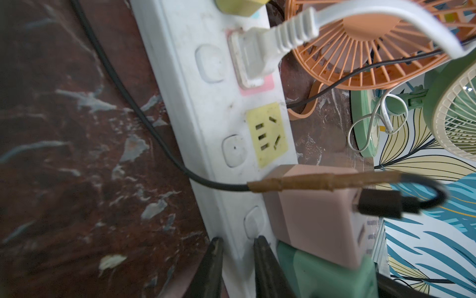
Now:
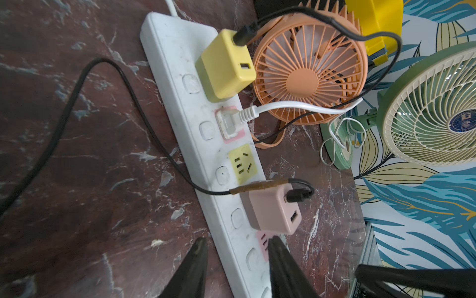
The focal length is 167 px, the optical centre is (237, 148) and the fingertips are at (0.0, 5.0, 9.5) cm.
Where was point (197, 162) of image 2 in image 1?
[188, 121]
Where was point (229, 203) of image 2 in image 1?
[243, 199]
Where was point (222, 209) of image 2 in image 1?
[230, 210]
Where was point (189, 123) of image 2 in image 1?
[175, 40]
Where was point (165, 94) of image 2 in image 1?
out of view
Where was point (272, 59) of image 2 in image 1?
out of view
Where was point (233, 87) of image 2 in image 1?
out of view
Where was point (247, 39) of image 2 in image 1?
out of view
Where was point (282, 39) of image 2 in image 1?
out of view
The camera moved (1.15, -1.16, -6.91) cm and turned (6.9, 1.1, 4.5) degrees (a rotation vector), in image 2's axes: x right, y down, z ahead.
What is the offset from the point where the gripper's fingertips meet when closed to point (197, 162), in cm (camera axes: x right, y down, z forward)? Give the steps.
In image 1: (188, 121)
Lens distortion: small, but non-square pixels can throw off triangulation
Depth: about 14.8 cm
Right of the camera = (x - centre x) * depth / focal length = (197 - 237) * 14.8 / 167 = -3.5 cm
Down from the camera = (y - centre y) * depth / focal length = (162 - 148) * 14.8 / 167 = 1.2 cm
Offset = (right, down, depth) - fingertips = (-3.5, 1.2, 14.8) - (0.0, 5.0, 9.5) = (-3.5, -3.8, 5.3) cm
Would the fingertips close on that exact spot? no
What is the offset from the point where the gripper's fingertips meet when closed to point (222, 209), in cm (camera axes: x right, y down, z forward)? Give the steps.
In image 1: (230, 210)
Lens distortion: small
Without the rotation = (230, 210) rotated by (-6.9, -1.1, -4.5) degrees = (232, 235)
Shift in y = 235 - 209 = 26 px
Pixels from centre = 235 - 148 = 87 px
Depth = (focal length * move down - pixels from centre * move ahead) / shift = (167 * (-1.16) - 87 * (-6.91)) / 26 = (-193.72 - (-601.17)) / 26 = 407.45 / 26 = 15.7 cm
Right of the camera: about -1.4 cm
Down from the camera: about 5.4 cm
Offset = (right, down, depth) - fingertips = (-1.4, 5.4, 15.7) - (0.0, 5.0, 9.5) = (-1.4, 0.4, 6.2) cm
Would the fingertips close on that exact spot? no
